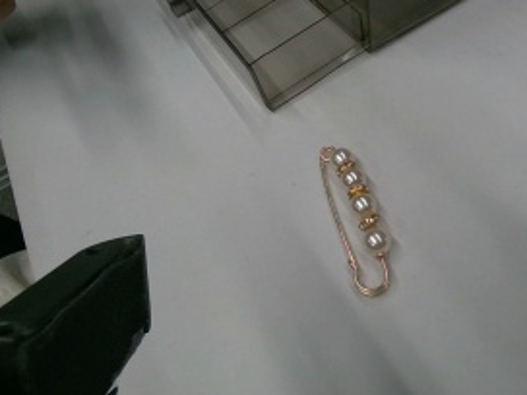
[request] What width must the gripper clear to close on the pin? A rough figure will do.
[reply] It's about 2 centimeters across.
[request] Depth estimate for the pin, please. A rough figure will do.
[reply] Roughly 19 centimeters from the viewpoint.
